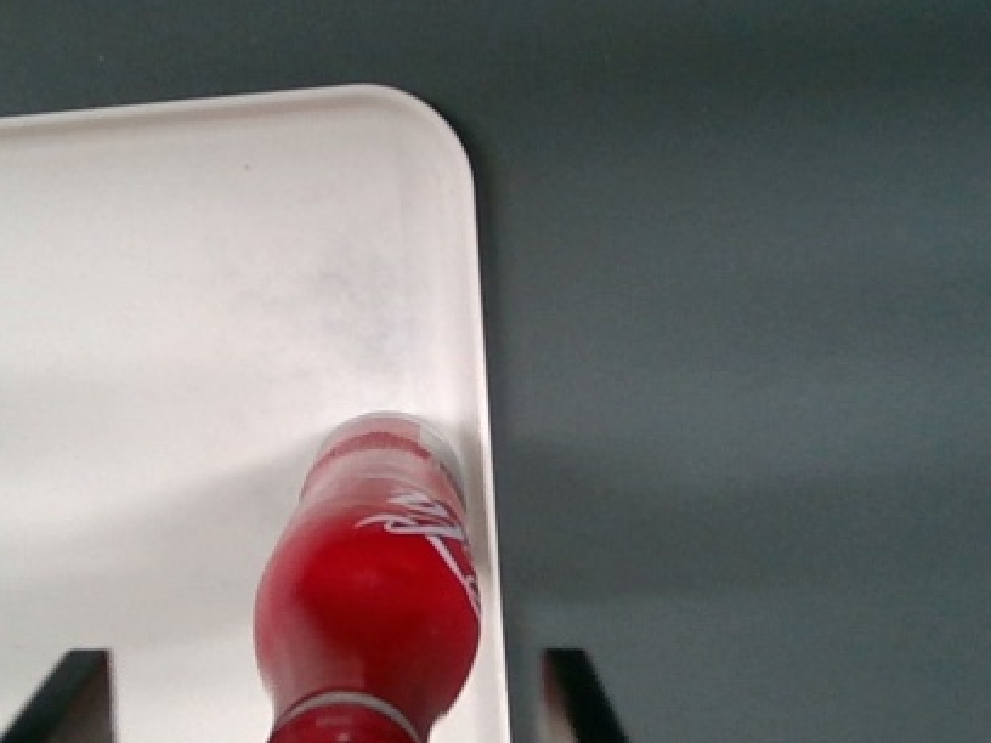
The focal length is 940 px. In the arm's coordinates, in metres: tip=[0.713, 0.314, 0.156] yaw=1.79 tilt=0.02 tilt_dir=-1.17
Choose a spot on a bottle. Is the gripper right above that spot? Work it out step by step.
Bottle: at (370, 598)
Spot straight below the gripper: (314, 683)
Error right in the image ~ 0.007 m
Error up in the image ~ 0.001 m
Image right, in the arm's axes = (cos(yaw), sin(yaw)) = (cos(1.79), sin(1.79)) = (-0.217, 0.976)
Image up, in the arm's axes = (-sin(yaw), cos(yaw)) = (-0.976, -0.217)
Move = error right * image right + error up * image up = 0.007 * (-0.217, 0.976) + 0.001 * (-0.976, -0.217) = (-0.002, 0.007) m
Target = tip + move = (0.713, 0.314) + (-0.002, 0.007) = (0.711, 0.321) m
Distance to move = sqrt((-0.002)**2 + 0.007**2) = 0.007 m
Lined up (within 0.02 m)? 0.007 < 0.02, so yes
